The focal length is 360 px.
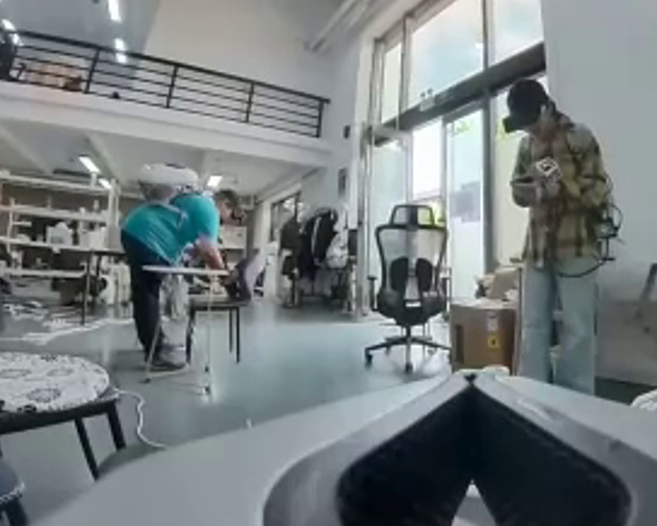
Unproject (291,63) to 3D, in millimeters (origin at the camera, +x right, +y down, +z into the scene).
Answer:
(-814, -3353, 5905)

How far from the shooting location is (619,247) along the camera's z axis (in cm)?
176.0

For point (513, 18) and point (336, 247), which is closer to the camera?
point (513, 18)

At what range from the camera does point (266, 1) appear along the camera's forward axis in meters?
5.514

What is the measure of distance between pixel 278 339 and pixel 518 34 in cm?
368.7

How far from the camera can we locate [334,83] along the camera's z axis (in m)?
5.909

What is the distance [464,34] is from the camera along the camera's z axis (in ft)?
11.180

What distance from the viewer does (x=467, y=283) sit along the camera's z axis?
11.139ft

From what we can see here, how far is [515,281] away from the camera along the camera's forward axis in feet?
7.514

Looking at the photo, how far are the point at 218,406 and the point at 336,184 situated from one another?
4.197m

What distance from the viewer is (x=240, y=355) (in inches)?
108.19

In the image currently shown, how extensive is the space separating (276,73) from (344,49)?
122.2cm

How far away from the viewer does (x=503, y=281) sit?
2.387 m

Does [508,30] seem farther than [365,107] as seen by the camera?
No

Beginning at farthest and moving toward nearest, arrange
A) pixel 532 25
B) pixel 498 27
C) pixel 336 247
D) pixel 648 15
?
pixel 336 247, pixel 498 27, pixel 532 25, pixel 648 15

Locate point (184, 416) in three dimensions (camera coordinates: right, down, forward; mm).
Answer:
(-684, 705, 1740)

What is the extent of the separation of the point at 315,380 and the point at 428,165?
2.820 metres

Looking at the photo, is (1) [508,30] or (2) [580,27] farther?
(1) [508,30]

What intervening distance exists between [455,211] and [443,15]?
8.578 feet

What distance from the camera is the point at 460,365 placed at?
2222 mm

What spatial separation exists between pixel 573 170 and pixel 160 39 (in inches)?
244.18

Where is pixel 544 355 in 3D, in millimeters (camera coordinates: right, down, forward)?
(948, 467, 1466)

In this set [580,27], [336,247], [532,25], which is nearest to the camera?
[580,27]
